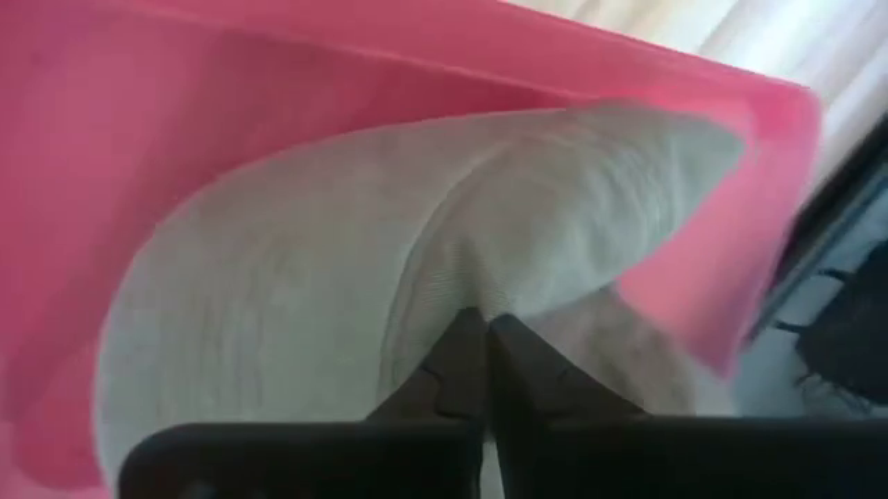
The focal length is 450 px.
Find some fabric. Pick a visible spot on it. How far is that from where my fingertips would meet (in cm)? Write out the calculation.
Where the fingertips would meet: at (484, 329), depth: about 10.9 cm
Fabric: at (303, 277), depth: about 12.6 cm
Forward = object depth - fingertip depth = 12.6 - 10.9 = 1.7 cm
Right of the fingertips: about -4.9 cm
Down from the fingertips: about -1.2 cm
Total distance = sqrt(forward^2 + right^2 + down^2) = sqrt(1.7^2 + (-4.9)^2 + (-1.2)^2) = 5.3 cm
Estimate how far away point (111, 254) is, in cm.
14.2
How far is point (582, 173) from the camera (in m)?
0.123
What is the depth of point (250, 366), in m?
0.128
